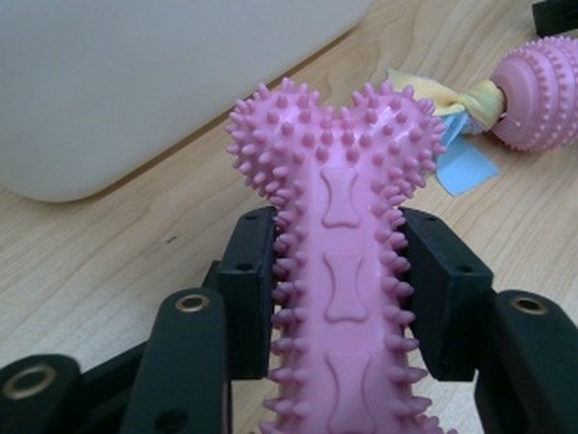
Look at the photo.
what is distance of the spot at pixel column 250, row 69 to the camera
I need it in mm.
198 mm

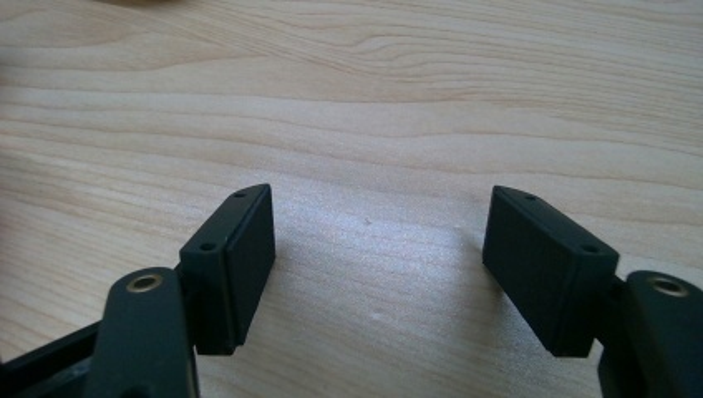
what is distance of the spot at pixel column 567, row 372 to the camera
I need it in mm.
88 mm

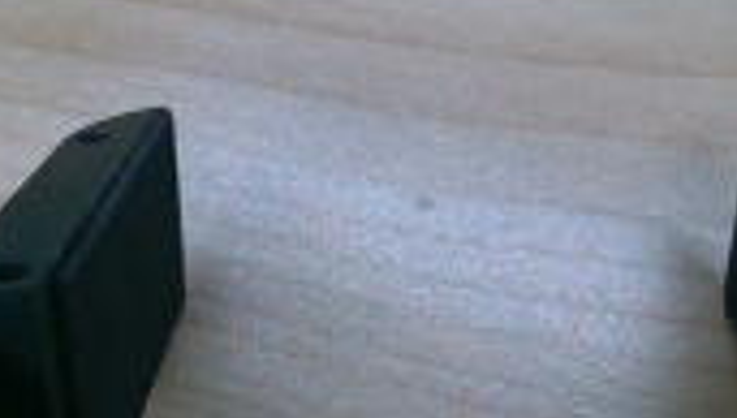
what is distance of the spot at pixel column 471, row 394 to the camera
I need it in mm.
100 mm

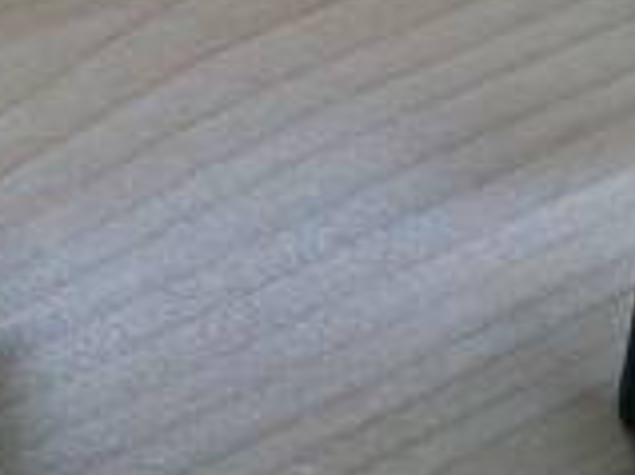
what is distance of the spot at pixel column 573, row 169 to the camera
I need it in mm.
126 mm

